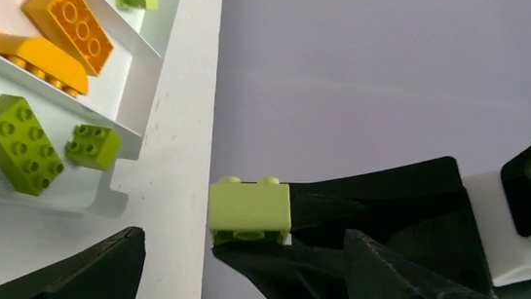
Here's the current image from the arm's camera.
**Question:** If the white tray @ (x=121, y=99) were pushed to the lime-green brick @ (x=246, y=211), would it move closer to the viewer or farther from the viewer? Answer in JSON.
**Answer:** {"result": "closer"}

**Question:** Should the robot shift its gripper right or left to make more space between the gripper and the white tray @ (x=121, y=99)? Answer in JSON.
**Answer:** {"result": "right"}

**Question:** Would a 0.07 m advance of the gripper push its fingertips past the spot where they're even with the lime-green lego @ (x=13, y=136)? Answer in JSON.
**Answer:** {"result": false}

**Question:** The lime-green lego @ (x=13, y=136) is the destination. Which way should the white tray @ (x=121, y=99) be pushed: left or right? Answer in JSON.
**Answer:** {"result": "left"}

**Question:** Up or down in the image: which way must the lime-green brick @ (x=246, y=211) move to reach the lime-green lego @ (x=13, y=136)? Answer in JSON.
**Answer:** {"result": "up"}

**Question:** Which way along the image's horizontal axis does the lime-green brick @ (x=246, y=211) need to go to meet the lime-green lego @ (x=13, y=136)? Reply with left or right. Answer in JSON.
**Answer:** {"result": "left"}

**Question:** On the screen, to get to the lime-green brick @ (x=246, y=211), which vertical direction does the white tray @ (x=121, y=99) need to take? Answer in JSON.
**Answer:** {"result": "down"}

